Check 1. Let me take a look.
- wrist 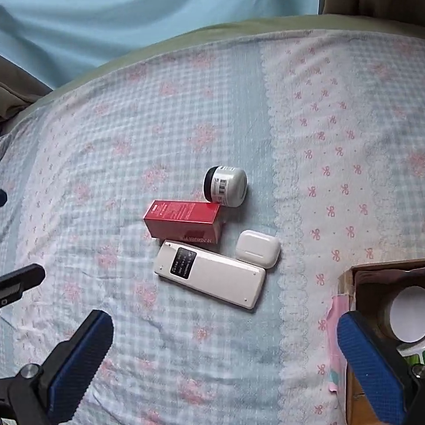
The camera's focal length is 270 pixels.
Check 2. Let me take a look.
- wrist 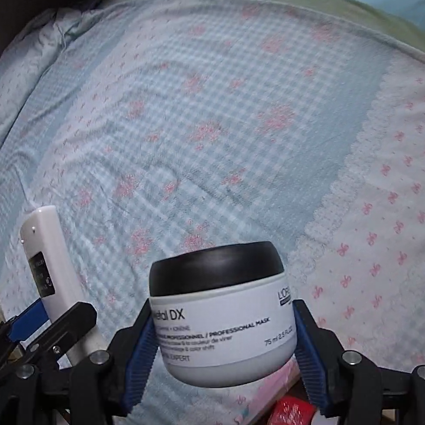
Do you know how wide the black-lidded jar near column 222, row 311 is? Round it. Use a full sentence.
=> For the black-lidded jar near column 222, row 311, the width is 5 centimeters.
